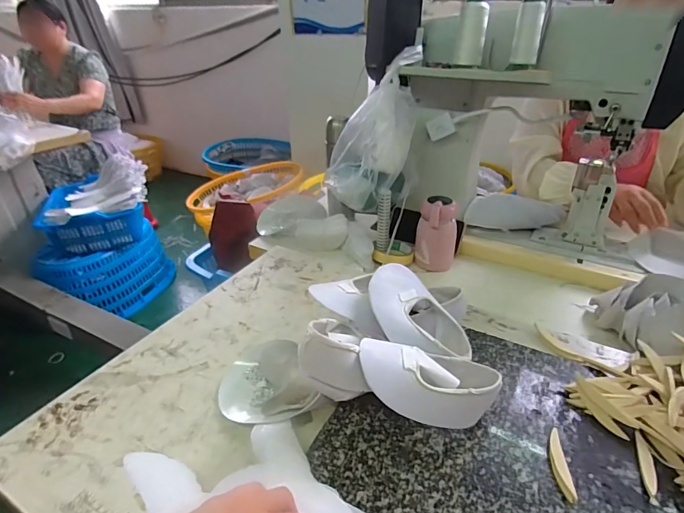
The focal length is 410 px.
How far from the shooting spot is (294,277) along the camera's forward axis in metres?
0.757

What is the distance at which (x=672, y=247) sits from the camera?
2.563 ft

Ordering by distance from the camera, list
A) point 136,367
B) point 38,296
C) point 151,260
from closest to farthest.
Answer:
point 136,367 → point 38,296 → point 151,260

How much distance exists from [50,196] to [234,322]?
2.252 meters

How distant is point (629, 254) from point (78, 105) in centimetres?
272.1

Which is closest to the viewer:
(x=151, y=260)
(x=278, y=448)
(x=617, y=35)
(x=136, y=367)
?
(x=278, y=448)

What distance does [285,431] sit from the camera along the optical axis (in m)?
0.451

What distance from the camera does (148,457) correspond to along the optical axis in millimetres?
387

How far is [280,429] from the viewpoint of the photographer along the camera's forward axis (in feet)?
1.486

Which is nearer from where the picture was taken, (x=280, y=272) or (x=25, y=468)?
(x=25, y=468)

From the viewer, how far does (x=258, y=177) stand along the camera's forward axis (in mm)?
2716

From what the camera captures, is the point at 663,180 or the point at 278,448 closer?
the point at 278,448

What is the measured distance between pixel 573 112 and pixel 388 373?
717mm

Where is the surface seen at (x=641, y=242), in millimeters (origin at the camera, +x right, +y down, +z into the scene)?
(628, -30, 826)

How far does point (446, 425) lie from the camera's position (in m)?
0.429

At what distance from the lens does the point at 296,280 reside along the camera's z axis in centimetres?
74.4

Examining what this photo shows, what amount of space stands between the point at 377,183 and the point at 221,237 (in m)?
0.556

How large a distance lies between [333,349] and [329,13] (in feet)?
7.191

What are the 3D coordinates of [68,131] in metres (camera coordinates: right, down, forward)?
(-1.403, -0.643, 2.137)

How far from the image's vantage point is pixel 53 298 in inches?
71.33

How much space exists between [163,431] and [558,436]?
1.483 feet

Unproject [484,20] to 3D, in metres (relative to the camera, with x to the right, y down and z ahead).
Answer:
(0.254, -0.419, 0.709)

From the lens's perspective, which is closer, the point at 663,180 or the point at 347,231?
the point at 347,231
